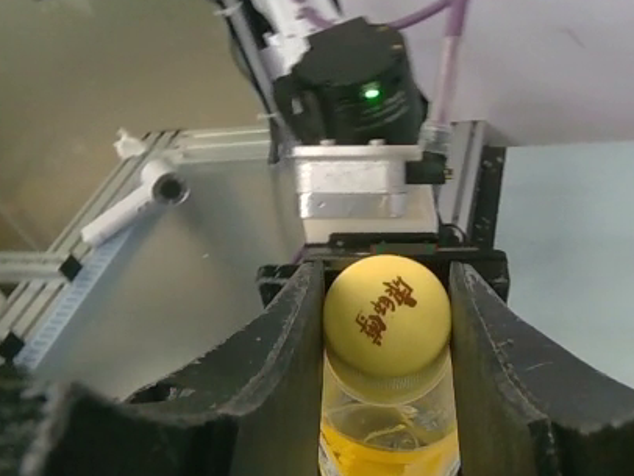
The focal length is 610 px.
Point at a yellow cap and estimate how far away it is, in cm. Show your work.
Pixel: (386, 309)
Edges: (387, 255), (387, 400)
Size in the image = 400 - 255 = 145 px
Actual size ≈ 3.1 cm
Depth = focal length · actual size / size in the image = 610 · 3.1 / 145 = 13.0 cm
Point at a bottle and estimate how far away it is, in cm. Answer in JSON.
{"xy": [386, 420], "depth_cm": 17.0}
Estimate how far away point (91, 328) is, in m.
0.72
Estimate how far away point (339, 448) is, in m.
0.18
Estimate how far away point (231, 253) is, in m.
0.76
